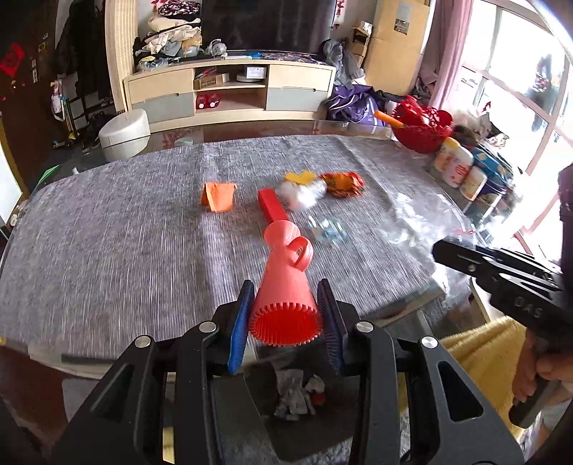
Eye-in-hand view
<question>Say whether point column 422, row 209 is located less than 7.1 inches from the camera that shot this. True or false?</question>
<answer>false</answer>
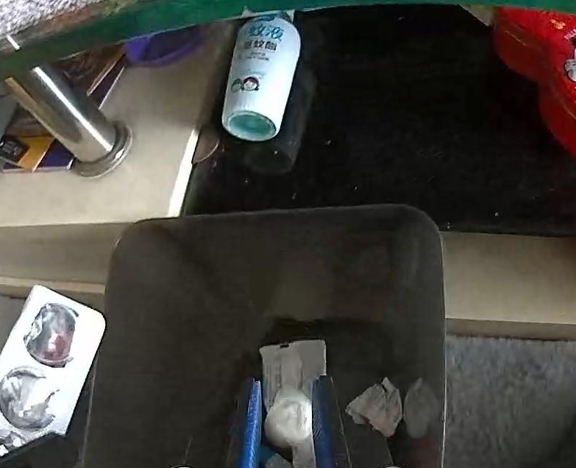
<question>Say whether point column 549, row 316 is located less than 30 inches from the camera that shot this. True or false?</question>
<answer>true</answer>
